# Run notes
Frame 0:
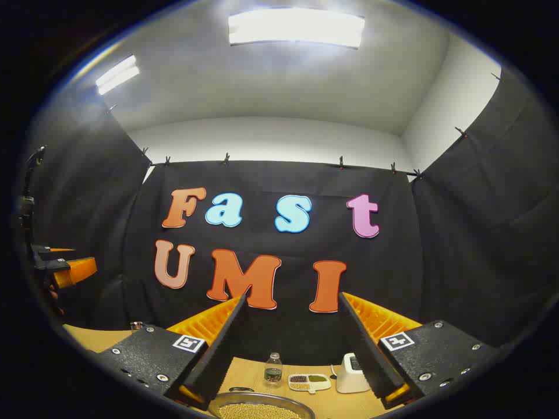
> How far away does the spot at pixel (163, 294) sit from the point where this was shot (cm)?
73.4 cm
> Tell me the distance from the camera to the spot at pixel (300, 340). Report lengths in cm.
61.8 cm
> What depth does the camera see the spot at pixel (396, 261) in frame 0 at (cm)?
73.6 cm
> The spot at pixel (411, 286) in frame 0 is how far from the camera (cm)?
67.2 cm
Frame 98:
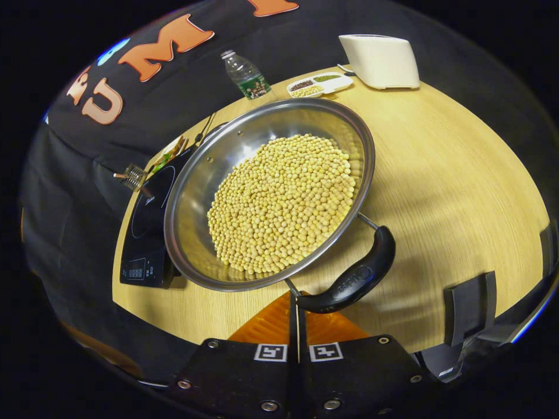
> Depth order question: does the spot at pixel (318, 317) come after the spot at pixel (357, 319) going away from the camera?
no
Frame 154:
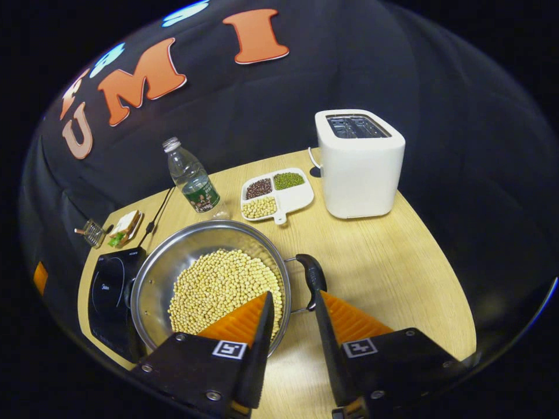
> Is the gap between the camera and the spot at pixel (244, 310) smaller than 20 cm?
yes
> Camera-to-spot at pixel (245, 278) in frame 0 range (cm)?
76.0 cm
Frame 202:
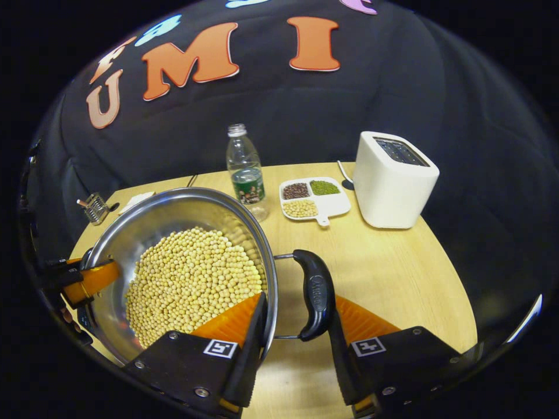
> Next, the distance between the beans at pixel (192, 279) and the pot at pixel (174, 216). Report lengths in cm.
10.1 cm
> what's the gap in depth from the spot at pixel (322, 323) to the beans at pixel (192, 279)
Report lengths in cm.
9.1 cm
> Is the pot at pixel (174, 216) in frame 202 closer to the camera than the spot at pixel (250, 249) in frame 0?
yes
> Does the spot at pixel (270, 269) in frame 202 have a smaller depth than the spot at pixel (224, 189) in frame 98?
yes
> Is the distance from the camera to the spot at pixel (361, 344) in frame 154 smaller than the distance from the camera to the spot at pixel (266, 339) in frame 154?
yes
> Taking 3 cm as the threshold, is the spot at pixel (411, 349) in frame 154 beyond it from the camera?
yes
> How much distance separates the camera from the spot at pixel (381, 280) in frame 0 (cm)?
70.6 cm
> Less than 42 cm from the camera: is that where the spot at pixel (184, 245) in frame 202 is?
yes
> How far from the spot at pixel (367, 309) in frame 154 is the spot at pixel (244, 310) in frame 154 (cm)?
19.9 cm
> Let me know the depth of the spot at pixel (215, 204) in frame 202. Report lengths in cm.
20.3 cm
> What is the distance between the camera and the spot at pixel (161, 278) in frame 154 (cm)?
27.1 cm
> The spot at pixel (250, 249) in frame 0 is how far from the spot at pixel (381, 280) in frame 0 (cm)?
60.6 cm
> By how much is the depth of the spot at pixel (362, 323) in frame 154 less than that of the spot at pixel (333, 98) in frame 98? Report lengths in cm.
21.9 cm
